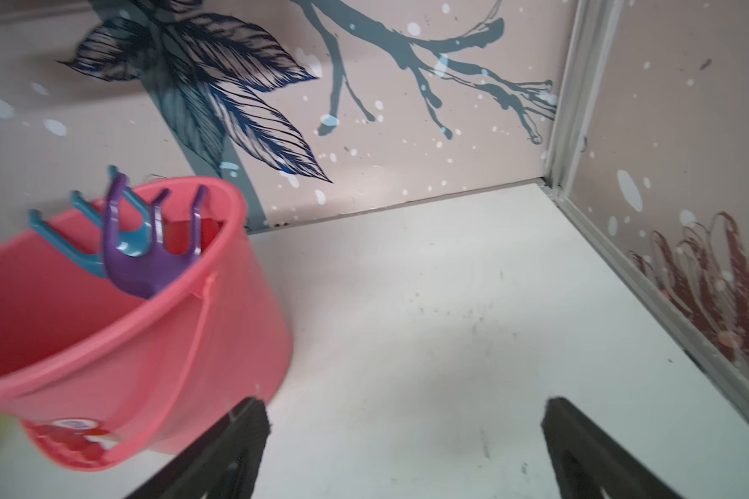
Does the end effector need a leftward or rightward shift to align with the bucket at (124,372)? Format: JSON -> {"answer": "left"}
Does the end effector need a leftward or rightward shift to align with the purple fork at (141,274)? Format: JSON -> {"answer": "left"}
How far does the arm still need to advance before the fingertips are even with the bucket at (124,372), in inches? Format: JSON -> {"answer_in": 2}
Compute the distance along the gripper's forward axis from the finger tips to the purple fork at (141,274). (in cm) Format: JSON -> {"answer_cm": 14}
